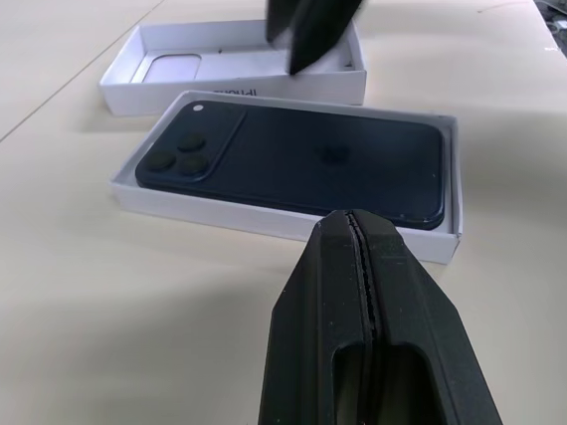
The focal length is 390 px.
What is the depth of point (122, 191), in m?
0.19
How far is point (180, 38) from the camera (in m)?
0.32
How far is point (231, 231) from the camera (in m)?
0.19
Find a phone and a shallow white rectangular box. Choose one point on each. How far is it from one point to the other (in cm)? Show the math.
Phone: at (325, 166), depth ≈ 18.9 cm
Shallow white rectangular box: at (436, 245), depth ≈ 16.8 cm
Difference in the image plane ≈ 5.8 cm
Depth difference = 18.9 − 16.8 = 2.1 cm
Distance = √(difference in the image plane² + depth difference²) = √(5.8² + 2.1²) = 6.2 cm
